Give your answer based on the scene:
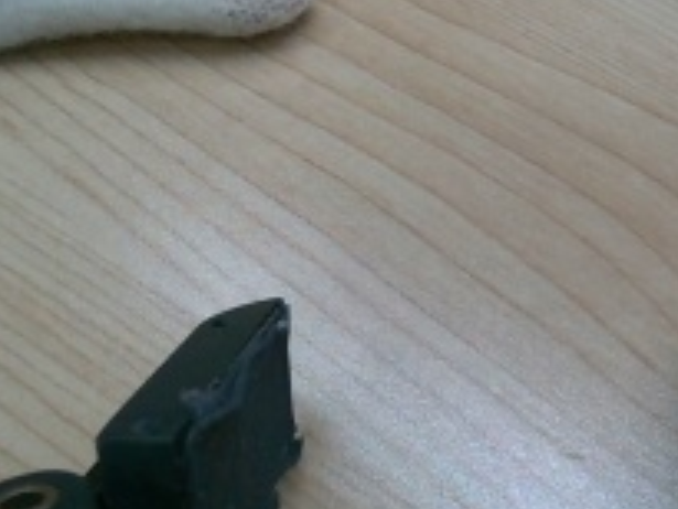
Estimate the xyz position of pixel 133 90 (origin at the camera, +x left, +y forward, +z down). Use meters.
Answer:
(0.040, 0.154, -0.032)

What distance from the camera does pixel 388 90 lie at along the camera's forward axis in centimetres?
14.6

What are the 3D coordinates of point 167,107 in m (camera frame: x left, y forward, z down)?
(0.033, 0.150, -0.028)

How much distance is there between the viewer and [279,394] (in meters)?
0.088

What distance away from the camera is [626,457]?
9.8cm

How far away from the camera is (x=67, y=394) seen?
0.118m

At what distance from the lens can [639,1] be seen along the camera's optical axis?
0.497 ft

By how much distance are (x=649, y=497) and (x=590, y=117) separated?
0.074m

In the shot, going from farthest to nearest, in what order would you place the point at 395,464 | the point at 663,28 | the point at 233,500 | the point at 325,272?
the point at 663,28, the point at 325,272, the point at 395,464, the point at 233,500

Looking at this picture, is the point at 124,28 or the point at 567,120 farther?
the point at 124,28

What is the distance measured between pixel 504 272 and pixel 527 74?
0.156 ft

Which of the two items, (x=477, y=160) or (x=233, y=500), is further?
(x=477, y=160)

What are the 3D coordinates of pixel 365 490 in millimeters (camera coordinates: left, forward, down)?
(-4, 102, 34)

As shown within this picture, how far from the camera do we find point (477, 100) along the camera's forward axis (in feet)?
0.463

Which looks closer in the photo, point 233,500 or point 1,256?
point 233,500

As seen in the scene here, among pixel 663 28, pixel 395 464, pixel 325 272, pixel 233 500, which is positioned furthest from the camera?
pixel 663 28

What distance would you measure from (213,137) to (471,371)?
2.71 inches

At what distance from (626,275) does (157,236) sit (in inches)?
3.21

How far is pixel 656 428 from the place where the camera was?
100 millimetres

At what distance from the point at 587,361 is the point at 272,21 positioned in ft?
0.316

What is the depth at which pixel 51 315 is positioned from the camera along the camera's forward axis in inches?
4.99

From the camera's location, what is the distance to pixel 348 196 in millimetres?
132
